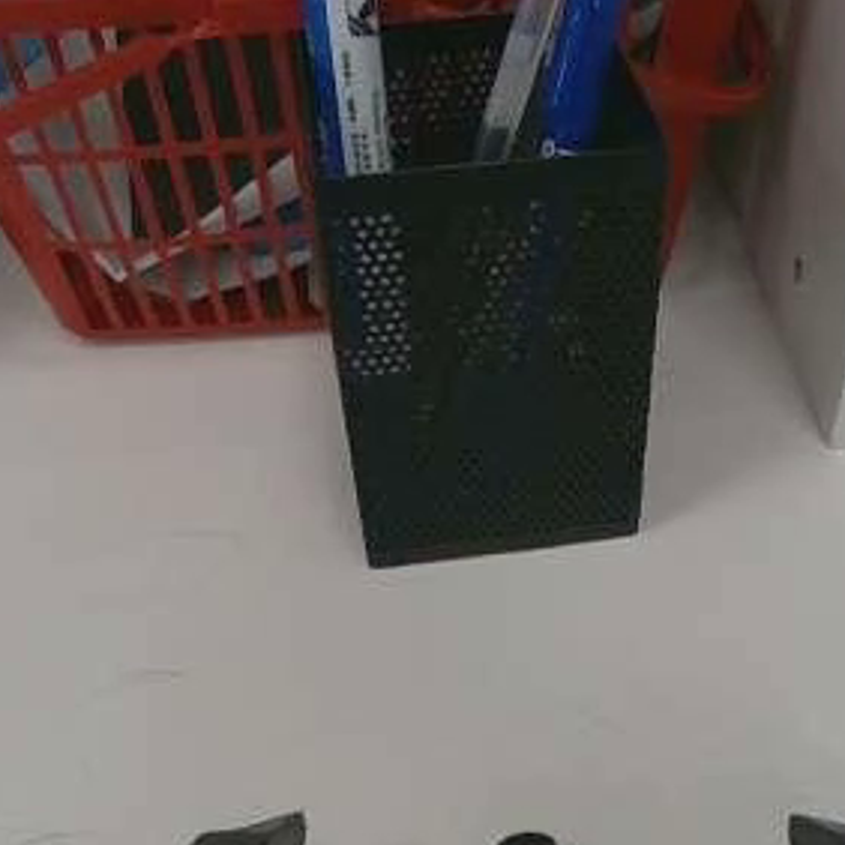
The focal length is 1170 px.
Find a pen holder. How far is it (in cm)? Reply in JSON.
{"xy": [489, 283], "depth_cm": 24.5}
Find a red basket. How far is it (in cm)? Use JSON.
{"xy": [136, 115], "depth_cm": 30.9}
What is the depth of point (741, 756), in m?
0.263
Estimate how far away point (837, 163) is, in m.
0.300
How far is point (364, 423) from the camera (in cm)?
26.8
